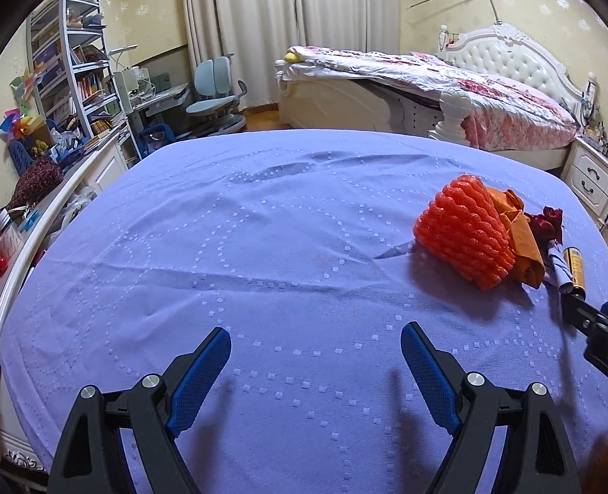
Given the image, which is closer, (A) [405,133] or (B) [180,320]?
(B) [180,320]

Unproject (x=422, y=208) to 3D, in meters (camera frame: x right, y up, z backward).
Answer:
(0.103, 0.035, -0.200)

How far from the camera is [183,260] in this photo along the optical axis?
18.1cm

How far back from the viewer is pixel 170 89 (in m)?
1.75

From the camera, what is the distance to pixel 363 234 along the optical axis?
0.18 metres

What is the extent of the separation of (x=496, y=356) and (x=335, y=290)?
4.34 inches

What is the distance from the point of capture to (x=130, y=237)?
21.3cm

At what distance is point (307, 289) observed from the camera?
0.15 metres

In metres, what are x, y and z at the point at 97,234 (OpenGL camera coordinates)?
(-0.252, 0.020, -0.230)

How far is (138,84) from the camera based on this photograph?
1511 millimetres

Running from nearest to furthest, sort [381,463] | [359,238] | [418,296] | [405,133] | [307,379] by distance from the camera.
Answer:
[381,463] < [307,379] < [418,296] < [359,238] < [405,133]

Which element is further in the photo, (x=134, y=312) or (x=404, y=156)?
(x=404, y=156)

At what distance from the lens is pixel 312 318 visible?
13.9cm

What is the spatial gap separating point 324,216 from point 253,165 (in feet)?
0.42

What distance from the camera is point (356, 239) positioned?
0.593 feet

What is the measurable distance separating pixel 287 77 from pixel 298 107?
10.59 inches

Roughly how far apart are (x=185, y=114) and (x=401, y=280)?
2.70m

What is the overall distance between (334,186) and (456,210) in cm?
12.8

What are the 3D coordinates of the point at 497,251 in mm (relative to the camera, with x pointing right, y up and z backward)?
(112, 0, -114)

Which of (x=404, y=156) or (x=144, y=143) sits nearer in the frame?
(x=404, y=156)

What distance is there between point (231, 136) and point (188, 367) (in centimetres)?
39.1

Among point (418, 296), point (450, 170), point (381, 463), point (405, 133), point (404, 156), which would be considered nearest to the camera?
point (381, 463)

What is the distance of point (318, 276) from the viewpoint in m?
0.16
